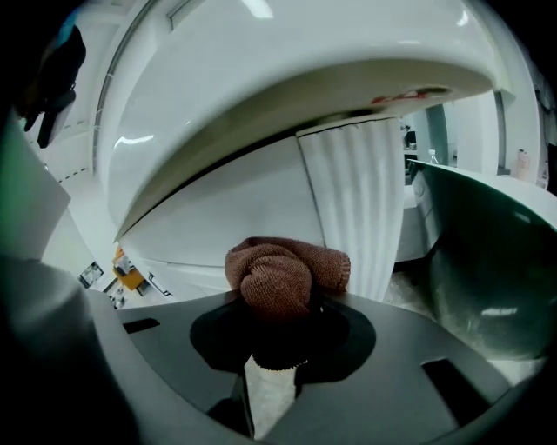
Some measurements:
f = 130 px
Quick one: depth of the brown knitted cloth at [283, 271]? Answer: 3.1 in
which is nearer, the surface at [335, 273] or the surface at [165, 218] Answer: the surface at [335, 273]
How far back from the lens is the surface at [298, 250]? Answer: 3.5 in
